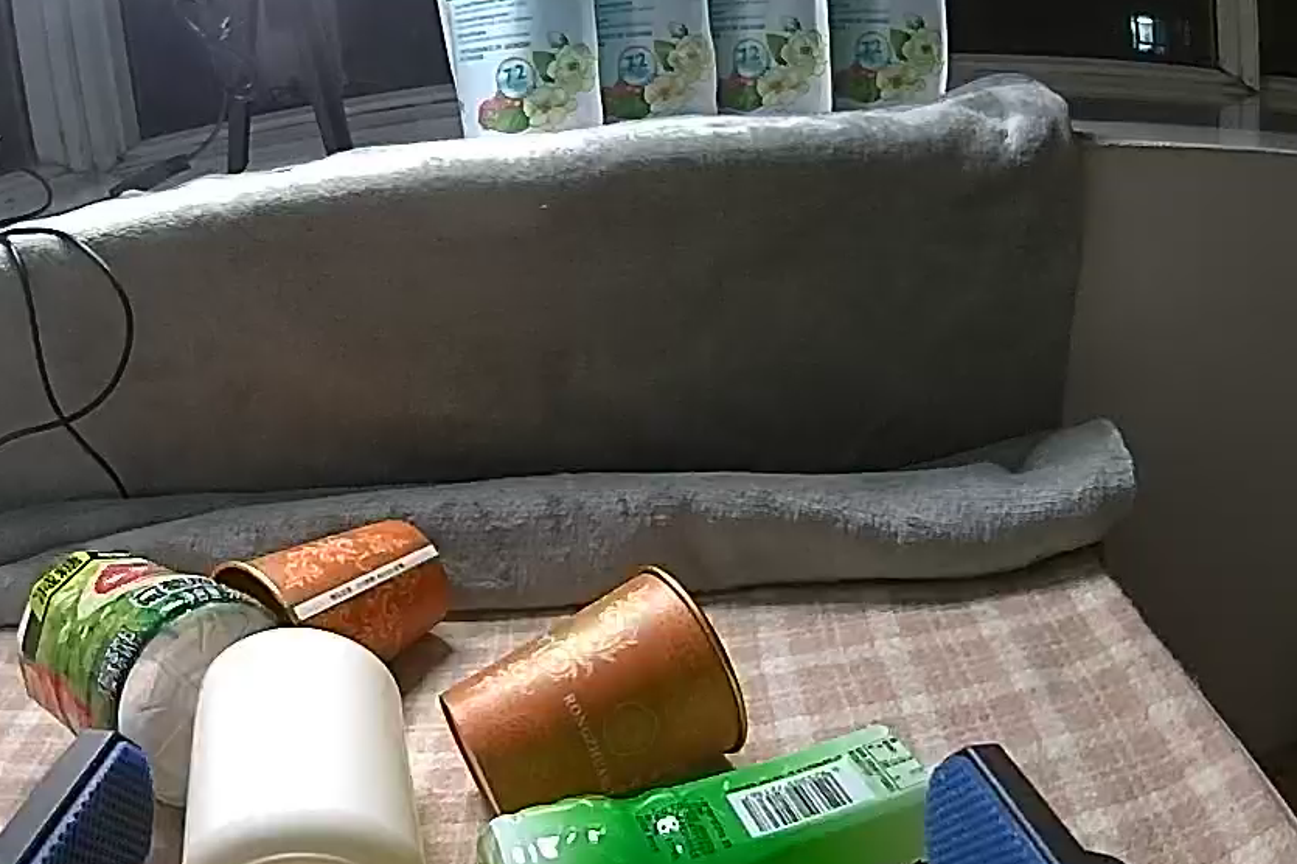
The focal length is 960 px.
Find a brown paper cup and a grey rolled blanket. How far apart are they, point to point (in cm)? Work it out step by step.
Brown paper cup: at (598, 693), depth: about 28.4 cm
Grey rolled blanket: at (761, 507), depth: about 39.1 cm
Offset in the image plane: about 9.2 cm
Depth offset = 39.1 - 28.4 = 10.7 cm
Straight-line distance = sqrt(offset in the image plane^2 + depth offset^2) = sqrt(9.2^2 + 10.7^2) = 14.1 cm
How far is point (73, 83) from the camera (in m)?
1.04
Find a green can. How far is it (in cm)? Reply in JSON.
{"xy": [109, 654], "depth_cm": 29.1}
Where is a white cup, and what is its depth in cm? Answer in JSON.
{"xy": [303, 825], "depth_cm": 22.9}
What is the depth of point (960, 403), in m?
0.42
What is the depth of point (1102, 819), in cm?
25.6
